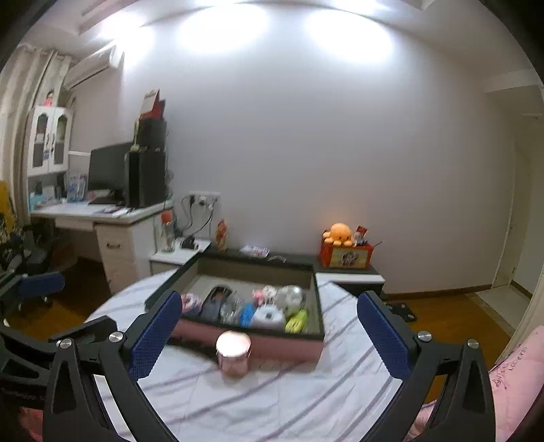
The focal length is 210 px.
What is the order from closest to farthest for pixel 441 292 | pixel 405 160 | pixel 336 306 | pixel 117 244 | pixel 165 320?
1. pixel 165 320
2. pixel 336 306
3. pixel 117 244
4. pixel 405 160
5. pixel 441 292

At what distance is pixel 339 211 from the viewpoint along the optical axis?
1410 mm

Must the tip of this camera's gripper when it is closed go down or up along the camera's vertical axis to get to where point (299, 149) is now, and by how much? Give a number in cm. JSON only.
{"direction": "up", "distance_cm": 58.9}

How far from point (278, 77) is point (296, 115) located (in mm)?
322

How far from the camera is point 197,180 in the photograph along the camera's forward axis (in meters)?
1.381

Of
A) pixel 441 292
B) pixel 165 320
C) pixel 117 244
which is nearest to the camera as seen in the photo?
pixel 165 320

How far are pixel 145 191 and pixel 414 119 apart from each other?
78.92 inches

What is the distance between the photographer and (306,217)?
56.28 inches

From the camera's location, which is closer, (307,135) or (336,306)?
(336,306)

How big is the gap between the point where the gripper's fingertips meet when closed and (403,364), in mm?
90

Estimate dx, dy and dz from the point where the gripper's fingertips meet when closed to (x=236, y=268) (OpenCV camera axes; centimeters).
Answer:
(-7.7, 4.6, 35.6)

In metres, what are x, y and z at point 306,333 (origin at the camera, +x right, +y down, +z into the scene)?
(0.051, 0.134, 0.253)

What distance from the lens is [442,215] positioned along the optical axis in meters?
1.365

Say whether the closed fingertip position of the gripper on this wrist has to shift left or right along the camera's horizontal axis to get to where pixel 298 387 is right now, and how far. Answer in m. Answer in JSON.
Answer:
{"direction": "right", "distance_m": 0.038}

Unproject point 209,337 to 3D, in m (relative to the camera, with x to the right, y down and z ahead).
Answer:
(-0.086, 0.152, 0.270)

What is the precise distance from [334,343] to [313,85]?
58.54 inches

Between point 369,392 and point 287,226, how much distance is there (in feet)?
4.207

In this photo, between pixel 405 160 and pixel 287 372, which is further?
pixel 405 160

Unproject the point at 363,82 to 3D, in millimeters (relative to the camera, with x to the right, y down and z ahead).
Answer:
(693, -1095, 1123)

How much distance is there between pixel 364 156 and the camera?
1.288 m

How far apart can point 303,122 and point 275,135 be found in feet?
0.688

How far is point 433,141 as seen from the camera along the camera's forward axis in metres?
1.200

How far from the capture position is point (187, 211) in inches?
56.51

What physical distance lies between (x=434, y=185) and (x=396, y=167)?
1.446 feet

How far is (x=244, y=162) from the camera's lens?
1.337 m

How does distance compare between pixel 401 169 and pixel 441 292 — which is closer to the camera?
pixel 401 169

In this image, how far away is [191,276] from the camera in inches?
18.00
